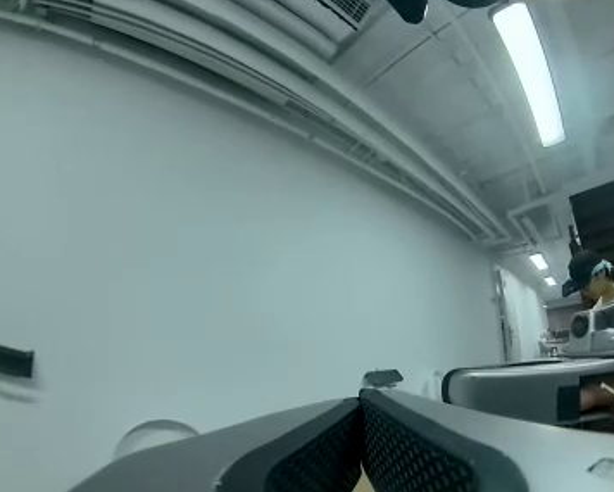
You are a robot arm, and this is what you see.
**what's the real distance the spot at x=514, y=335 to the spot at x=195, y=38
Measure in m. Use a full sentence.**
A straight line from the spot at x=514, y=335 to the spot at x=195, y=38 would be 4.847 m long.

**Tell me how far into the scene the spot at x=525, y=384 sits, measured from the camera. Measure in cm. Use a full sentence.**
Along the camera's viewing axis, the spot at x=525, y=384 is 9.7 cm out.

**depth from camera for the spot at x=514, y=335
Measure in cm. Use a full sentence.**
The spot at x=514, y=335 has a depth from the camera of 309.1 cm.

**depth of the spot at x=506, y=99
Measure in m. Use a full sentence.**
From the lens, the spot at x=506, y=99 is about 1.258 m away.

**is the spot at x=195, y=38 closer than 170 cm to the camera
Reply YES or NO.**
YES

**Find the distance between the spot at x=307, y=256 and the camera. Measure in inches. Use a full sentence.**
The z-distance from the camera to the spot at x=307, y=256 is 56.6 in.

